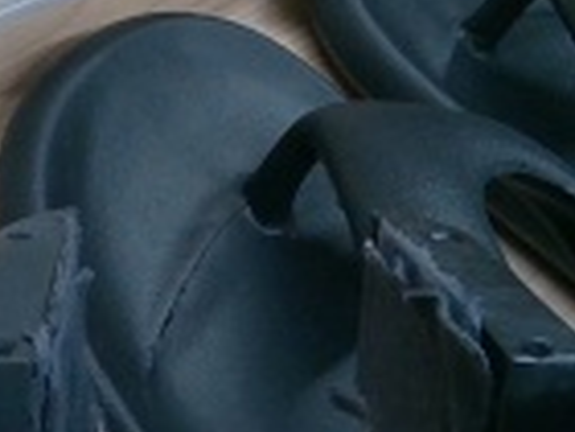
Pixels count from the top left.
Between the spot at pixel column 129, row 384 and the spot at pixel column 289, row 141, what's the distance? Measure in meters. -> About 0.064 m, straight-line.
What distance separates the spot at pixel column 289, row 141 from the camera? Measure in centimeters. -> Its depth is about 19.5 cm.
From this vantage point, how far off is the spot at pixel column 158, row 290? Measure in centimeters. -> About 18.2 cm.
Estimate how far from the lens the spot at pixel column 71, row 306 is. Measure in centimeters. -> Depth: 9.3 cm.
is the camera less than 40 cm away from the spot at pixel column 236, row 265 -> Yes.
